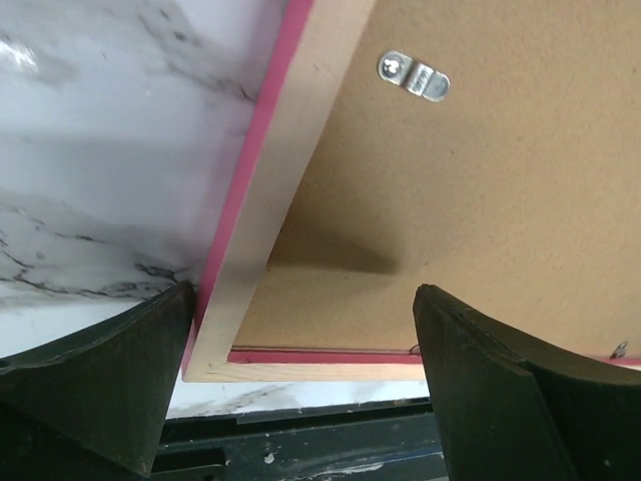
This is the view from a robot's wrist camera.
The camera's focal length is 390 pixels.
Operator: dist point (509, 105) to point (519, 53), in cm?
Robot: 1.7 cm
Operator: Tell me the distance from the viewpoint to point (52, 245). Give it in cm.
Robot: 12.4 cm
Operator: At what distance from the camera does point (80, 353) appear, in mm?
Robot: 82 mm
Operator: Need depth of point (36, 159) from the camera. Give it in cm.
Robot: 10.7 cm
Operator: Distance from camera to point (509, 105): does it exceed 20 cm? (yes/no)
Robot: no
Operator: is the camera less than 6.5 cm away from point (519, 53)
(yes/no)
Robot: no
